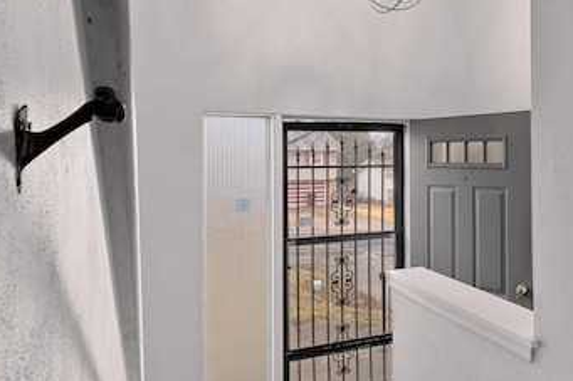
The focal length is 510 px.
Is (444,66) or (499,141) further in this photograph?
(444,66)

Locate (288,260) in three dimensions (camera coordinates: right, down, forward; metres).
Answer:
(0.03, 0.43, 3.33)

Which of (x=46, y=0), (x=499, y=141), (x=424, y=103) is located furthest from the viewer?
(x=424, y=103)

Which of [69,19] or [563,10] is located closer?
[69,19]

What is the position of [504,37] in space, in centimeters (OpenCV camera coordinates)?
(136, -95, 293)

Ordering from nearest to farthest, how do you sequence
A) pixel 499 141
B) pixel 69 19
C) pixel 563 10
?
pixel 69 19 < pixel 563 10 < pixel 499 141

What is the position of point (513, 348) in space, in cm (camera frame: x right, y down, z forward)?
(62, 43, 136)

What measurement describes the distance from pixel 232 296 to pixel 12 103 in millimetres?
2840

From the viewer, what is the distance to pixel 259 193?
10.6ft

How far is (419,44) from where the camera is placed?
3.34 meters

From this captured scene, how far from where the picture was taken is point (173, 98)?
2947 mm

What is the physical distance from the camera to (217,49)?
298 cm

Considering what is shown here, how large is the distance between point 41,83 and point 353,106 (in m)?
2.77

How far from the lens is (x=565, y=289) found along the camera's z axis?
118 cm

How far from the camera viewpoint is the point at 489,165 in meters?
2.86

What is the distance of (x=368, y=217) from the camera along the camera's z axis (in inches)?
138

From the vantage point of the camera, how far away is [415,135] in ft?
11.2

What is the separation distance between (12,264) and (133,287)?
18.2 inches

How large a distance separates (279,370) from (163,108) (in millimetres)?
1696

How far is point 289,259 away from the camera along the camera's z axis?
334cm

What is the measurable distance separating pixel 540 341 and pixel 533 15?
2.77 feet

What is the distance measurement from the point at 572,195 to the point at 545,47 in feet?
1.24
